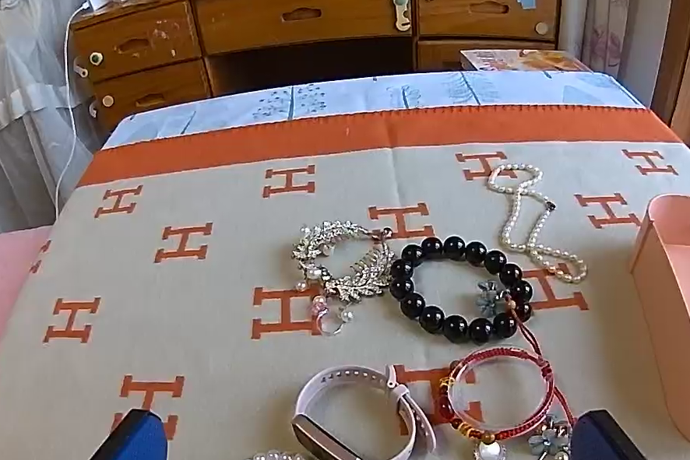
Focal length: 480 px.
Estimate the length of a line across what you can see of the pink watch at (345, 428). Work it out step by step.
True size ~ 6.1 cm
Endpoints: (308, 450), (409, 392)
Size in the image = sqrt((409 - 308)**2 + (450 - 392)**2) = 116 px
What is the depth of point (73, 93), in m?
1.05
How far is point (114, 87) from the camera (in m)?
1.04
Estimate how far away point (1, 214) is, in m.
1.19
